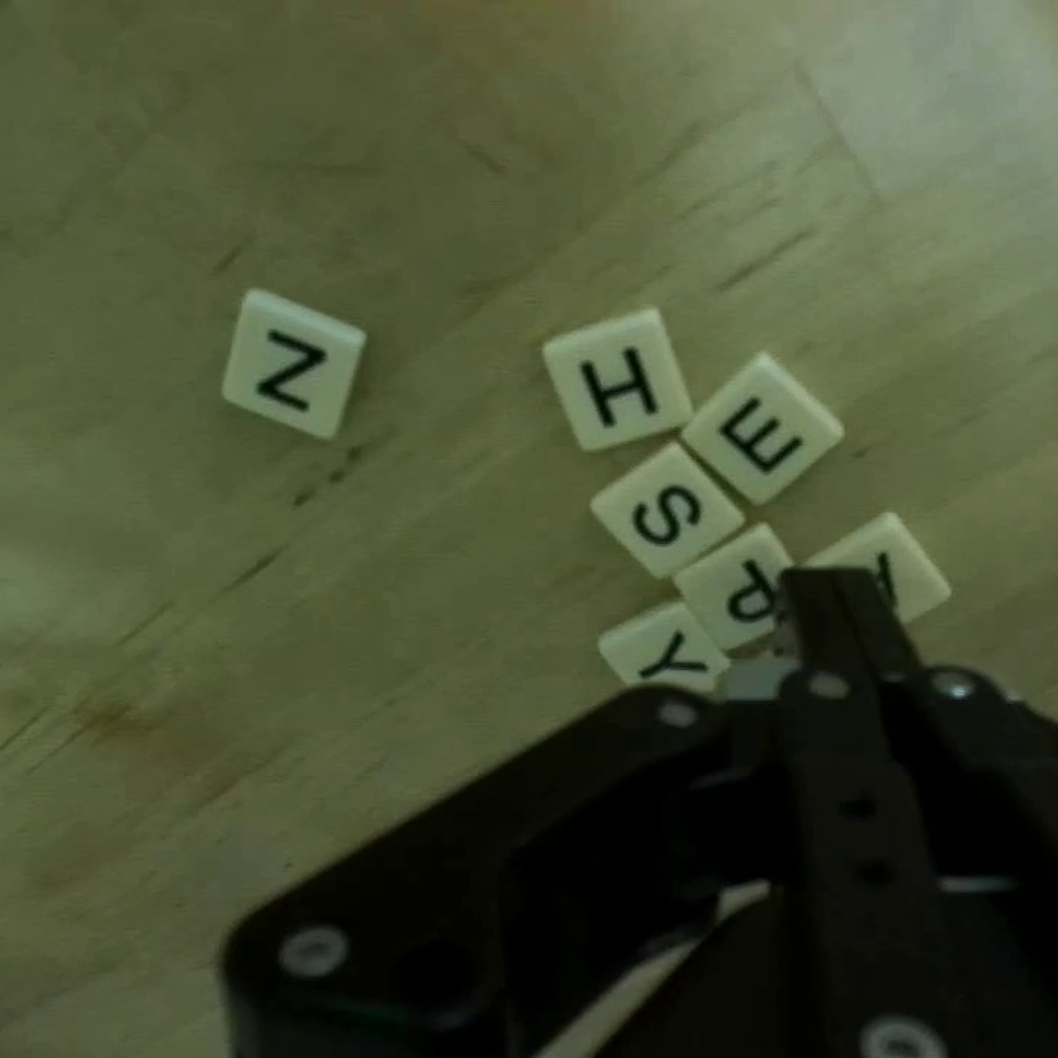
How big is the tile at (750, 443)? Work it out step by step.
Physical size ≈ 1.9 cm
Edges: (719, 475), (804, 389)
Apparent size = √((804 - 719)² + (475 - 389)²) = 121 px
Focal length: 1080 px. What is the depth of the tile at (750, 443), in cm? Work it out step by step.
Distance from the camera = focal length × physical size / apparent size = 1080 × 1.9 / 121 = 17.0 cm
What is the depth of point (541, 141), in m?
0.152
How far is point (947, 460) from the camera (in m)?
0.173
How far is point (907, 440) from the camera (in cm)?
17.2
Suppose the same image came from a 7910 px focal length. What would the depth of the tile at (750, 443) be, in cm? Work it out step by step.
Distance from the camera = focal length × physical size / apparent size = 7910 × 1.9 / 121 = 124.2 cm
